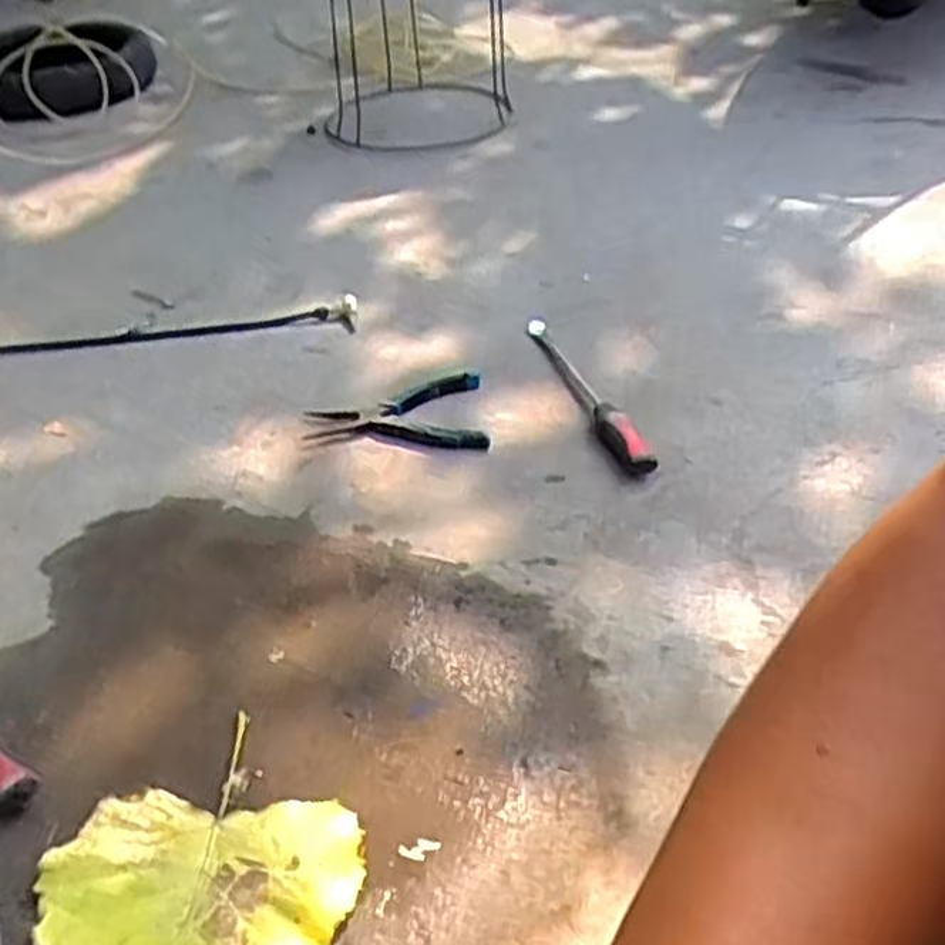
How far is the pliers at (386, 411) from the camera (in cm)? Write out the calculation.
Edge pixels: (304, 437), (489, 437)
Actual size parallel to the image plane: about 18.8 cm
Size in pixels = 489 - 304 = 185 px
Focal length: about 990 px
Depth = focal length * actual size / size in pixels = 990 * 18.8 / 185 = 100.6 cm
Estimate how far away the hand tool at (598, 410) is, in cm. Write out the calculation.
Edge pixels: (528, 323), (650, 474)
Actual size parallel to the image plane: about 20.1 cm
Size in pixels = sqrt((650 - 528)^2 + (474 - 323)^2) = 194 px
Depth = focal length * actual size / size in pixels = 990 * 20.1 / 194 = 102.6 cm
